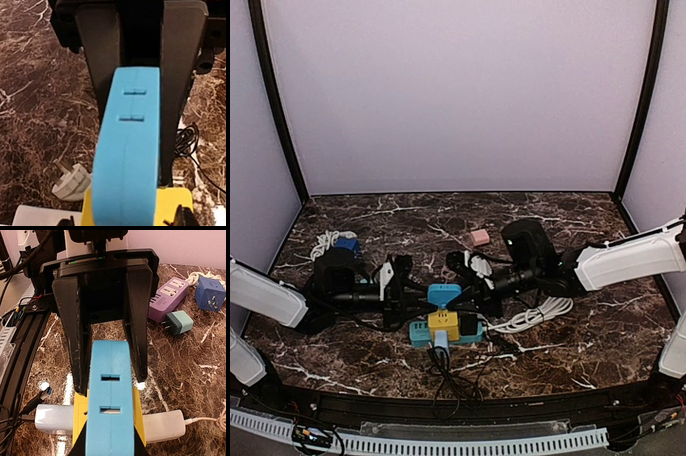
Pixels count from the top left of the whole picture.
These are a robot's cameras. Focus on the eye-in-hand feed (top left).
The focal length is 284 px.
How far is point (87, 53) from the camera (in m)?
0.121
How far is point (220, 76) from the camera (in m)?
0.384
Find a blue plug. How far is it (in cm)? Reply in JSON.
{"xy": [128, 194], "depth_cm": 6.5}
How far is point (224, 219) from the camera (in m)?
0.212
